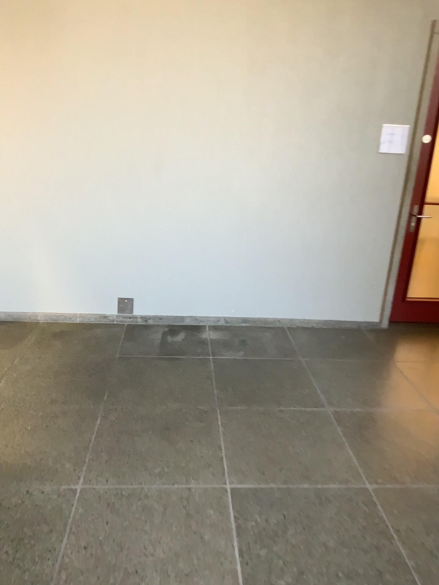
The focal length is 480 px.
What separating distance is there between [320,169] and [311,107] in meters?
0.48

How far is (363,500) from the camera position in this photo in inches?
88.8

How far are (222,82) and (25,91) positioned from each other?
1.45m

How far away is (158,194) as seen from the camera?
3.86 metres

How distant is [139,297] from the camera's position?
4.11 meters

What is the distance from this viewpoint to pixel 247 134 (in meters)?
3.77

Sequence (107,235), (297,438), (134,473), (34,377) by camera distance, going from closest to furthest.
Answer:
(134,473) < (297,438) < (34,377) < (107,235)

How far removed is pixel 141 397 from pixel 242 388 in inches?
25.9

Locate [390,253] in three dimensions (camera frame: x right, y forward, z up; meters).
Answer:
(1.47, 4.14, 0.28)

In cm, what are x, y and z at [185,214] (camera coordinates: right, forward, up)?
(-27, 392, 58)

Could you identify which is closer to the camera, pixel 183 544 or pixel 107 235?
pixel 183 544

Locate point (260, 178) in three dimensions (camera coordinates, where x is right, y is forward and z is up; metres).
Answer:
(0.34, 3.88, 0.86)

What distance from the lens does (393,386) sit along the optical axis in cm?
330

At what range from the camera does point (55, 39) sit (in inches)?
136

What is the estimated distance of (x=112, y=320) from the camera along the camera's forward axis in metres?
4.13

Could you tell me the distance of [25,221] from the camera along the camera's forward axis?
384 cm

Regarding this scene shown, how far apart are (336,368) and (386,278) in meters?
1.12

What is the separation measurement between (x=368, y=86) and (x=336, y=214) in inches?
39.4

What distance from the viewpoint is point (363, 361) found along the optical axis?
3.67m

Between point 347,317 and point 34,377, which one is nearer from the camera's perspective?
point 34,377

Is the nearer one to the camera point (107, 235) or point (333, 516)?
point (333, 516)

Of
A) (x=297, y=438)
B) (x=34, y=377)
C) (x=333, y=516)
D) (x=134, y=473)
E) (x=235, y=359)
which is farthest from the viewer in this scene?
(x=235, y=359)

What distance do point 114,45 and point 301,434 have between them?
9.66ft
